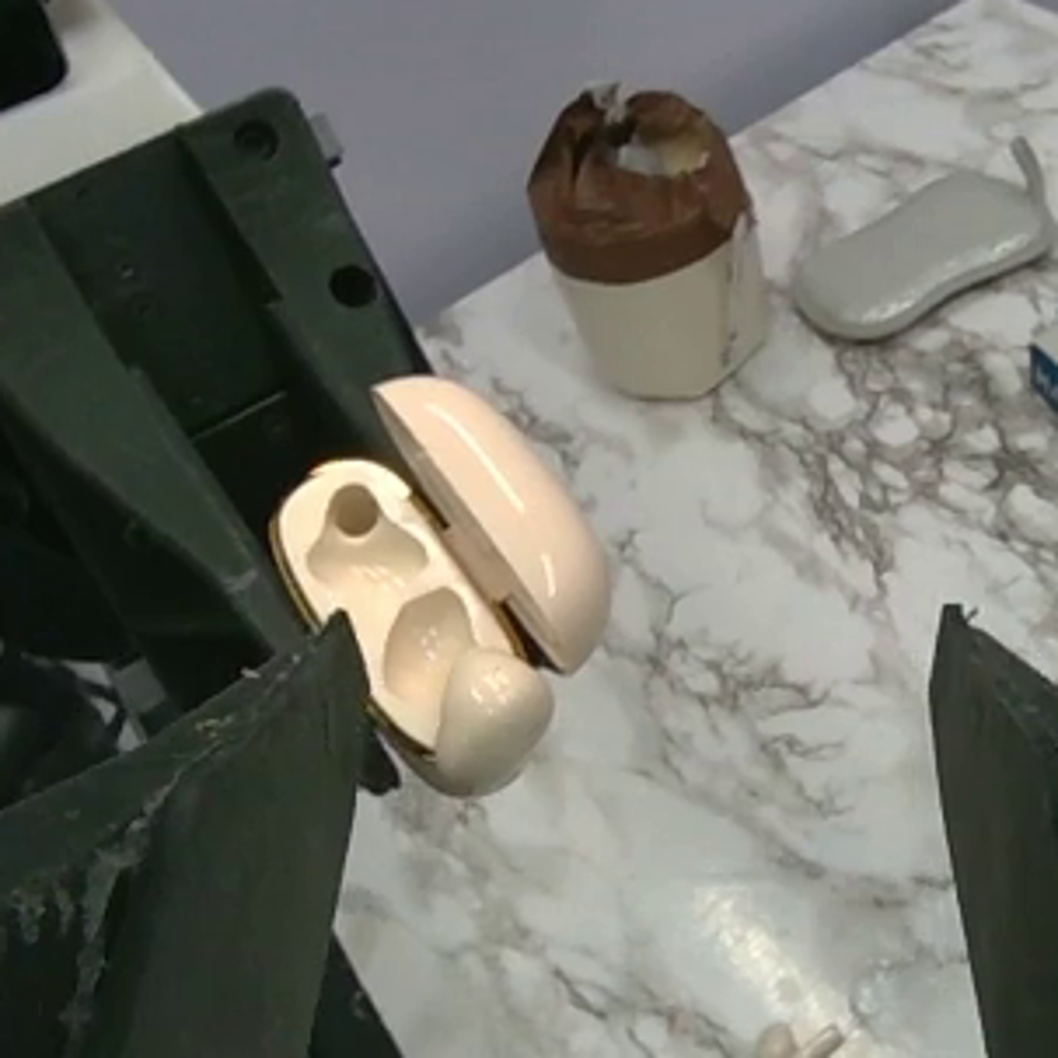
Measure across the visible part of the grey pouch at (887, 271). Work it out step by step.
Real size ≈ 16.1 cm
Edges: (803, 316), (1041, 191)
Apparent size = √((1041 - 803)² + (316 - 191)²) = 269 px
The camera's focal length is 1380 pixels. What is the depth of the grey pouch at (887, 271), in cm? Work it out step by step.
Depth = focal length × real size / apparent size = 1380 × 16.1 / 269 = 82.6 cm
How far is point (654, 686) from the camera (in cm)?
63.4
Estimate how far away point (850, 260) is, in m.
0.785
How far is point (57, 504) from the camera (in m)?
0.225
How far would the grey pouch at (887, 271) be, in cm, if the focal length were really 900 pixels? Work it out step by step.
Depth = focal length × real size / apparent size = 900 × 16.1 / 269 = 53.9 cm
